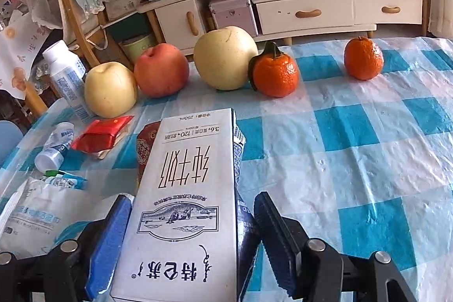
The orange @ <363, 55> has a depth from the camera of 20.9 cm.
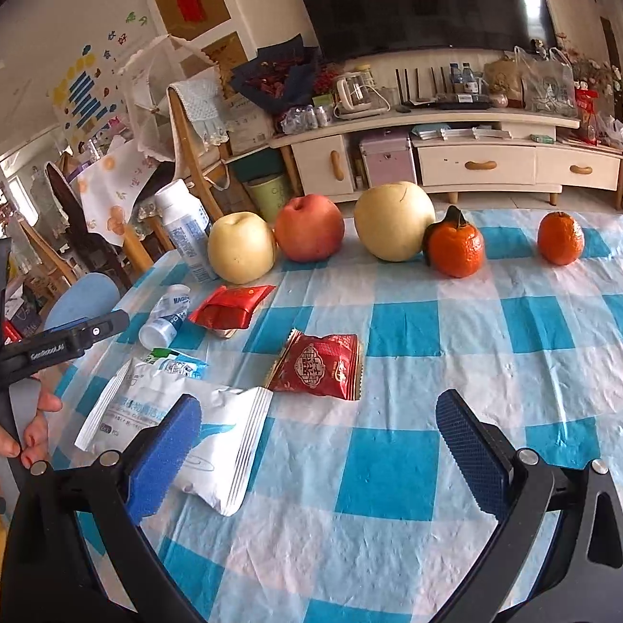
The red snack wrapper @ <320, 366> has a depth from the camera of 18.9 cm.
